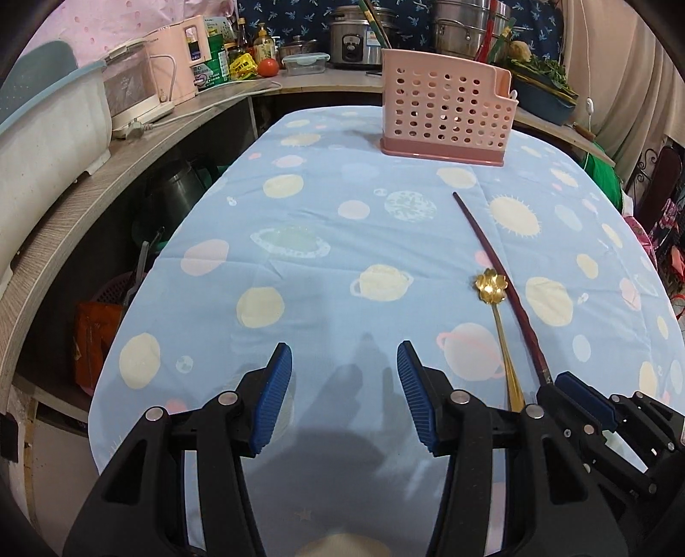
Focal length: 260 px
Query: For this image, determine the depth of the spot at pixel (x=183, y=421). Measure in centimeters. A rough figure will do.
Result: 7 centimeters
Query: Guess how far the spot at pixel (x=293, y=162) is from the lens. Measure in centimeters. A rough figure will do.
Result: 31 centimeters
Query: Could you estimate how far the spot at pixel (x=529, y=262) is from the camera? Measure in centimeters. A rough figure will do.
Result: 20 centimeters
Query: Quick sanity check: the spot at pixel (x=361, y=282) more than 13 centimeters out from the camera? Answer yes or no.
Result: yes
